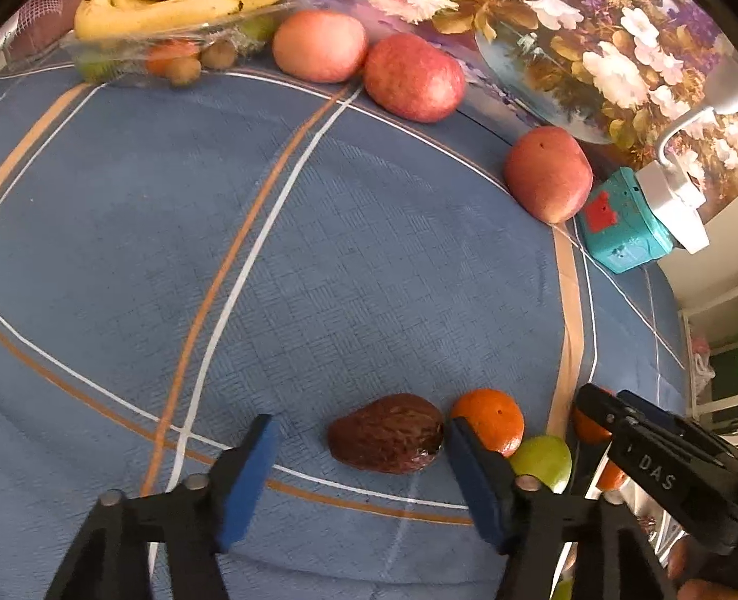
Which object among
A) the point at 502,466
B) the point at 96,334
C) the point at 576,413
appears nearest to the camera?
the point at 502,466

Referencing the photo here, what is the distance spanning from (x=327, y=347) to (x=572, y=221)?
274 mm

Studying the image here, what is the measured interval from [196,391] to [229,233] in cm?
7.3

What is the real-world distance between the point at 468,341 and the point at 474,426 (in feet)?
0.159

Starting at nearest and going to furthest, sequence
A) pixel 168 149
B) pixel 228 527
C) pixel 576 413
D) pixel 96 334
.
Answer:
1. pixel 228 527
2. pixel 96 334
3. pixel 168 149
4. pixel 576 413

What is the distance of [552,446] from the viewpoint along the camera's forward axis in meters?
0.129

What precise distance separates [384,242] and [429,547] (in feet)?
0.511

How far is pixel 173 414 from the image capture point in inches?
4.00

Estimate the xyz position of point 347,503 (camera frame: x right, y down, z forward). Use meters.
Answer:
(-0.009, 0.085, 0.113)

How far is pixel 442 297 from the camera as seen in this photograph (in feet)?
0.528

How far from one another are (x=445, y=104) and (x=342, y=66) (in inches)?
3.14

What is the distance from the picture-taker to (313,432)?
0.119m

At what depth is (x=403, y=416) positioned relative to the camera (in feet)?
0.355

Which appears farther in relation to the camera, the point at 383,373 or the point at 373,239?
the point at 373,239

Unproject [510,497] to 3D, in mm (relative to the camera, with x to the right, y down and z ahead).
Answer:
(38, 51, 65)

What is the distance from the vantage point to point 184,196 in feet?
0.439

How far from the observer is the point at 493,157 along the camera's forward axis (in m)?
0.240

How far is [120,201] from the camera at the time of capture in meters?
0.120

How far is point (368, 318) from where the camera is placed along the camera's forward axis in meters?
0.144

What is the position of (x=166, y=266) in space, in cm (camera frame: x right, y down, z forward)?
(-9.0, -1.7, 12.0)

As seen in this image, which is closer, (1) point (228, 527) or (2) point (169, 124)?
(1) point (228, 527)

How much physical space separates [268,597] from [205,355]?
0.111 metres

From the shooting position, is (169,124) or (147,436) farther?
(169,124)
